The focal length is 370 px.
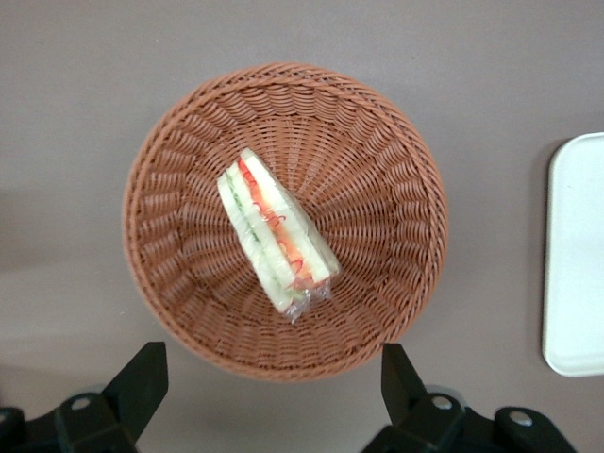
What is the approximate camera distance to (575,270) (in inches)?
15.36

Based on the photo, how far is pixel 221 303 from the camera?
39.2 cm

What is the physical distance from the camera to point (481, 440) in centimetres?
9.7

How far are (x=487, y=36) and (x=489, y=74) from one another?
0.03 meters

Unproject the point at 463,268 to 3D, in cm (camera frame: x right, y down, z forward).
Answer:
(17.1, 4.0, 39.2)

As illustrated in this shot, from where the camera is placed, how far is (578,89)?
0.35m

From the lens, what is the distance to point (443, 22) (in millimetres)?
340

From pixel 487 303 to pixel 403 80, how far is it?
0.830ft

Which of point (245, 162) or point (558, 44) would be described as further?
point (558, 44)

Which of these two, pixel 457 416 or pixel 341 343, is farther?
pixel 341 343

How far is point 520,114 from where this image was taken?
1.172 ft

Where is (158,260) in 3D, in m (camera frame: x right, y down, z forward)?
(-0.141, 0.028, 0.352)

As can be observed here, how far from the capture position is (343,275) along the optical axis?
38.0 centimetres

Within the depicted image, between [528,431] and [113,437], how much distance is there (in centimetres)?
10.0

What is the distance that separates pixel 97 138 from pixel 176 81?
99 mm

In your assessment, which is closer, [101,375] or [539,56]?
[539,56]

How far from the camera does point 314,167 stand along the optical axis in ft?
1.15
